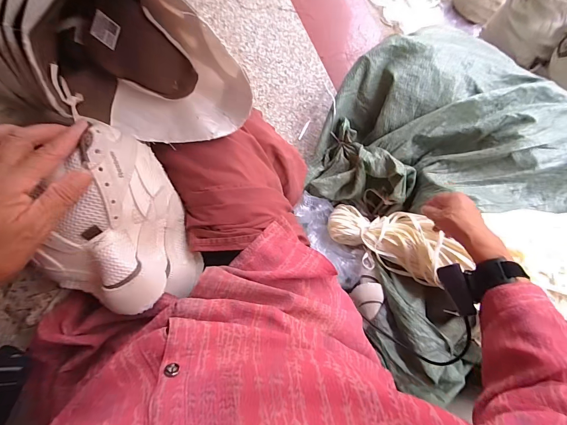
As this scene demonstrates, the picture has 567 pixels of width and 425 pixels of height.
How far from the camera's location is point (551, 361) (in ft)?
0.918

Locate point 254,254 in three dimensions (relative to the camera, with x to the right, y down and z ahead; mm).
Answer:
(-34, 49, 339)

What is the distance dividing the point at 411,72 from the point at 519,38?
1.446 ft

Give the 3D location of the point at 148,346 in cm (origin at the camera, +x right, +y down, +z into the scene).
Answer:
(-11.2, 11.2, 24.3)

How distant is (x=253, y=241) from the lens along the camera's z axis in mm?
339

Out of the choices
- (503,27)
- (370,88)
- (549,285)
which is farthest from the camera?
(503,27)

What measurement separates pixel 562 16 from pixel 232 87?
0.909 m

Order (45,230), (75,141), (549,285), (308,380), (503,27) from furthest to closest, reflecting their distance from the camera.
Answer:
1. (503,27)
2. (549,285)
3. (75,141)
4. (45,230)
5. (308,380)

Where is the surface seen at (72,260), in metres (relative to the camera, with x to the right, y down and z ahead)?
(-0.203, 0.047, 0.281)

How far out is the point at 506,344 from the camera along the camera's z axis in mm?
319

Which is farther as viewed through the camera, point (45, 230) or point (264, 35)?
point (264, 35)

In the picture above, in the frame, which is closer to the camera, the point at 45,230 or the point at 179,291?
the point at 45,230

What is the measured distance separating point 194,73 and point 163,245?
197 mm

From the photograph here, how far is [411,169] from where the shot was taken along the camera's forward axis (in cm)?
65.5

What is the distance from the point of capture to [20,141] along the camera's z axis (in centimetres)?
24.3

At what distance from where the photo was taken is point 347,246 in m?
0.710

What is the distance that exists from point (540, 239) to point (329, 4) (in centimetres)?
89.0

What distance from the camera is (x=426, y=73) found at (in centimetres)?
64.3

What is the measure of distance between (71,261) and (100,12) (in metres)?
0.242

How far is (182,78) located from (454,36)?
68.6 centimetres

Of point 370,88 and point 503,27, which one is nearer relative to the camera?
point 370,88

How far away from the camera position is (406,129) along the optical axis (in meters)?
0.655

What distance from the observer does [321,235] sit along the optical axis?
2.379ft
